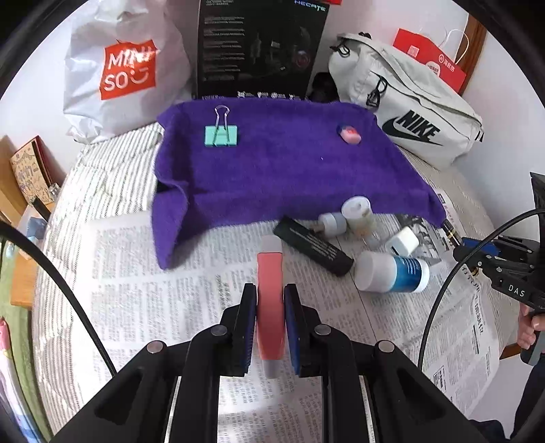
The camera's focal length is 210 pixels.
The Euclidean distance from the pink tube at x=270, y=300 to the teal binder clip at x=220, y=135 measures 8.6 in.
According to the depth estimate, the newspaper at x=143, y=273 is 6.2 in from the camera.
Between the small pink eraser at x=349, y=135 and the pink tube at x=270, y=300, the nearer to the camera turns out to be the pink tube.
